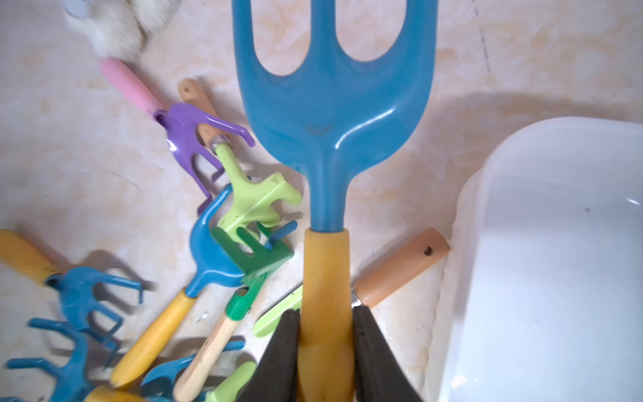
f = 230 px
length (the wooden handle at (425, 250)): 3 inches.
